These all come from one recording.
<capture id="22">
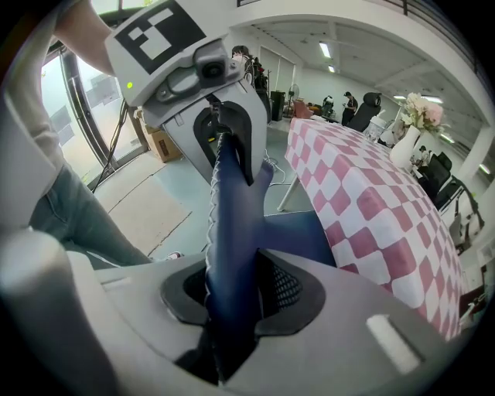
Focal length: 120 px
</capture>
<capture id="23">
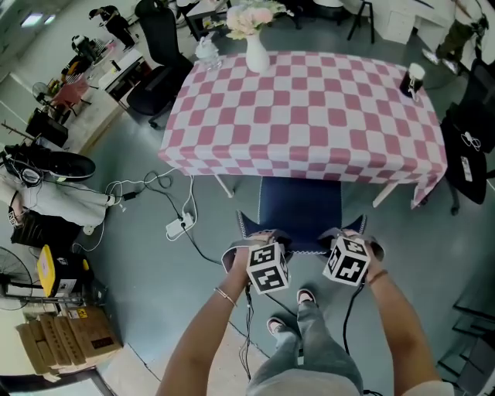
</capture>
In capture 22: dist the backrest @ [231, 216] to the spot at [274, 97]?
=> 4212 mm
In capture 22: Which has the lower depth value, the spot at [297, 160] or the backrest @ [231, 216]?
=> the backrest @ [231, 216]
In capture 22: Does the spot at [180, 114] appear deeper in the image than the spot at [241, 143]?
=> nope
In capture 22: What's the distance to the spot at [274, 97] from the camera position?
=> 2918 mm
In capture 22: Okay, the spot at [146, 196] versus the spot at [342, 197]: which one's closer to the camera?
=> the spot at [342, 197]
